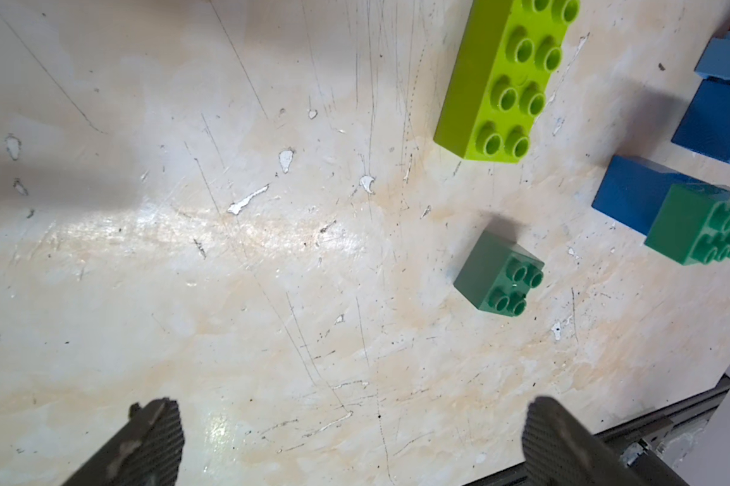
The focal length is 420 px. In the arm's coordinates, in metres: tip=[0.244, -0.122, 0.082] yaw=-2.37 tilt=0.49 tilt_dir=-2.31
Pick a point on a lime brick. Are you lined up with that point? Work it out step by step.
Lime brick: pixel (525, 9)
Spot straight below the gripper: (253, 255)
Offset right in the image ≈ 0.094 m
Offset up in the image ≈ 0.075 m
Image right, in the arm's axes = (cos(yaw), sin(yaw)) = (cos(-2.37), sin(-2.37)) = (-0.717, -0.697)
Image up, in the arm's axes = (-sin(yaw), cos(yaw)) = (0.697, -0.717)
Move = offset right * image right + offset up * image up = 0.094 * (-0.717, -0.697) + 0.075 * (0.697, -0.717) = (-0.015, -0.119) m
New position = tip + move = (0.244, -0.122) + (-0.015, -0.119) = (0.229, -0.241) m
Length of the move = sqrt((-0.015)^2 + (-0.119)^2) = 0.120 m
Lined up (within 0.02 m)? 0.120 >= 0.02, so no
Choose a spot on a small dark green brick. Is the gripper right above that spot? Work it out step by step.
Small dark green brick: pixel (500, 272)
Spot straight below the gripper: (253, 255)
Offset right in the image ≈ 0.110 m
Offset up in the image ≈ -0.035 m
Image right, in the arm's axes = (cos(yaw), sin(yaw)) = (cos(-2.37), sin(-2.37)) = (-0.717, -0.697)
Image up, in the arm's axes = (-sin(yaw), cos(yaw)) = (0.697, -0.717)
Move = offset right * image right + offset up * image up = 0.110 * (-0.717, -0.697) + (-0.035) * (0.697, -0.717) = (-0.103, -0.052) m
New position = tip + move = (0.244, -0.122) + (-0.103, -0.052) = (0.141, -0.174) m
Length of the move = sqrt((-0.103)^2 + (-0.052)^2) = 0.115 m
Lined up (within 0.02 m)? 0.115 >= 0.02, so no
